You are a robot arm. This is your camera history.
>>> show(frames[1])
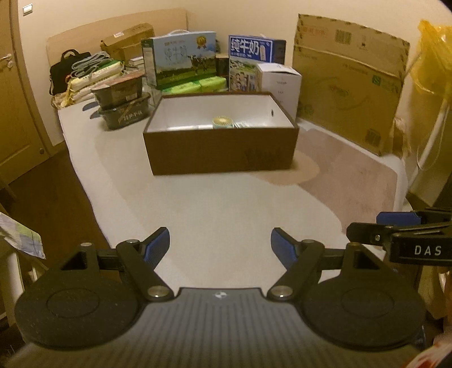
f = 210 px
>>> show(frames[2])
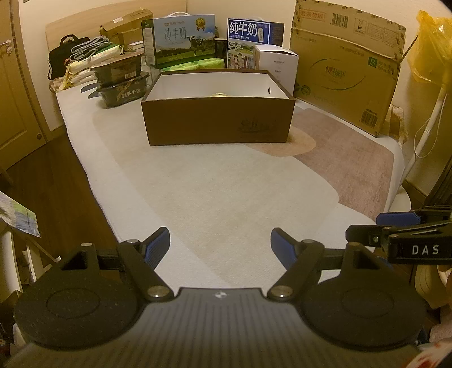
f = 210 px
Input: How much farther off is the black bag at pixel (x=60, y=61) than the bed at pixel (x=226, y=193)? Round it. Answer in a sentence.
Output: Depth difference is 61 cm.
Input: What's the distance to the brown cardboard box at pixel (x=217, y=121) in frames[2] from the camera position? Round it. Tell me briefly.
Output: Depth: 46 cm.
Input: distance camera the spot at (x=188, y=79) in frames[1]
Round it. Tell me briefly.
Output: Close to 76 cm.
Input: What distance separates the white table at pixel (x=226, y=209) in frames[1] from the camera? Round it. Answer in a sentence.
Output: Its depth is about 42 cm.
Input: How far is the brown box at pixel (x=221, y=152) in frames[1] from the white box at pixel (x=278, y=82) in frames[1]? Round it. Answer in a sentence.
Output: It comes to 34 cm.
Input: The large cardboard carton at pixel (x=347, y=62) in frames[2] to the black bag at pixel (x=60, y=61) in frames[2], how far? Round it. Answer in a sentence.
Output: That's roughly 171 cm.
